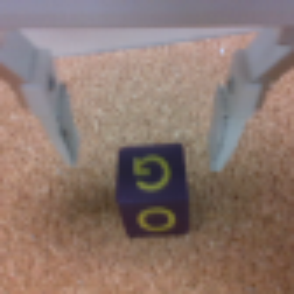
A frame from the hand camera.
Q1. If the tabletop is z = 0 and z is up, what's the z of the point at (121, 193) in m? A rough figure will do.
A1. 0.03

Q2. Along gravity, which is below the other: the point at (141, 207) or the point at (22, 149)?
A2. point at (22, 149)

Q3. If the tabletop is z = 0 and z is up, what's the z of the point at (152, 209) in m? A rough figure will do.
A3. 0.03

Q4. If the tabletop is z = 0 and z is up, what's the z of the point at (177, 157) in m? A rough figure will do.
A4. 0.04

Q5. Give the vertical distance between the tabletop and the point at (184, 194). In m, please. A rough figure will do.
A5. 0.03

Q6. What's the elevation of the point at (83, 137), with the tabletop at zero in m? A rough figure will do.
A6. 0.00

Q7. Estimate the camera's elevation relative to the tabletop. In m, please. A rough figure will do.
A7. 0.18

